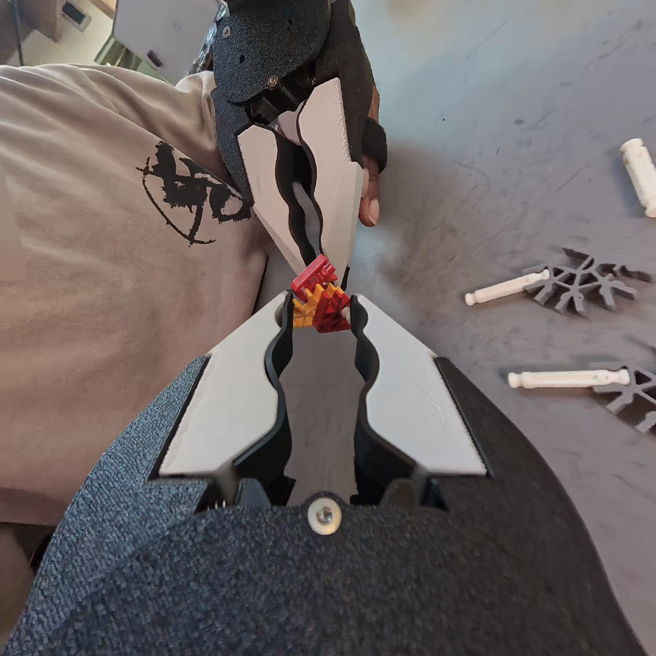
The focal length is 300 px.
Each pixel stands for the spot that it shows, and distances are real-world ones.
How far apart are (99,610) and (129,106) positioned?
0.420m

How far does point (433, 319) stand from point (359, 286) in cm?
6.8

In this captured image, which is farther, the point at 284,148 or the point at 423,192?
the point at 423,192

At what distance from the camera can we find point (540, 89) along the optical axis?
15.5 centimetres

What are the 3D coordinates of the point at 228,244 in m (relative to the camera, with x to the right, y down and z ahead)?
(-0.106, -0.090, 0.315)

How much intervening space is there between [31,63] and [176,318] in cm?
642.1

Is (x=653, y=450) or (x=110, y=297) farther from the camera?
(x=110, y=297)

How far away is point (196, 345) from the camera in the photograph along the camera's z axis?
0.279m

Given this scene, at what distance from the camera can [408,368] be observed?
0.090m

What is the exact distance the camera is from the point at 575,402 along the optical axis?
0.340 ft

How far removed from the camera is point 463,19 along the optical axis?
0.741ft

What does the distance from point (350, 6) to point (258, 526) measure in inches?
8.17

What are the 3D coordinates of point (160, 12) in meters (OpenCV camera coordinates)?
(-1.300, -2.453, 2.264)

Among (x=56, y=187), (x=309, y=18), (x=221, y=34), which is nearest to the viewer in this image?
(x=309, y=18)

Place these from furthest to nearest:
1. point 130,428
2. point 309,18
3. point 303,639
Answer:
point 309,18, point 130,428, point 303,639

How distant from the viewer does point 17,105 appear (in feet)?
0.819

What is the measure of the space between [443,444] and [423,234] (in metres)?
0.145

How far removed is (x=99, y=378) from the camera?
237 millimetres

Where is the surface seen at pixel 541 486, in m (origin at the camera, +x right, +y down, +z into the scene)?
(0.044, 0.032, 0.061)

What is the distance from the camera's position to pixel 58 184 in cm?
24.9

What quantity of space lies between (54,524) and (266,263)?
0.298m

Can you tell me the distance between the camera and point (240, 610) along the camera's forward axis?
0.042 meters

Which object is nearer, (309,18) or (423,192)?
(309,18)
